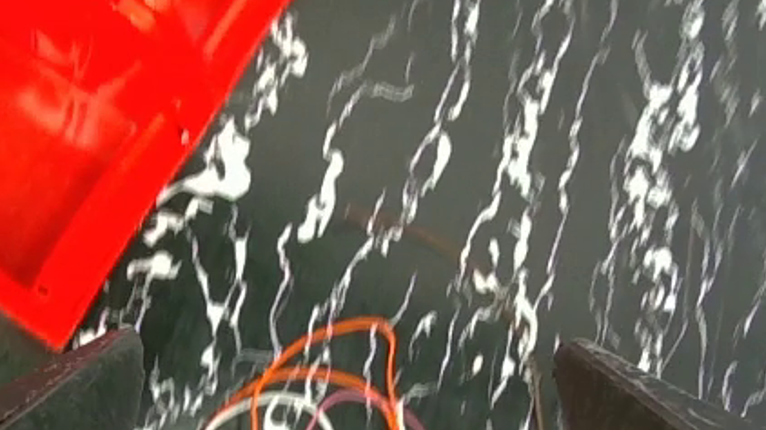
distance gripper fingertips→the red plastic bin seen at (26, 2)? Answer in centimeters. Just the number.
Answer: 22.4
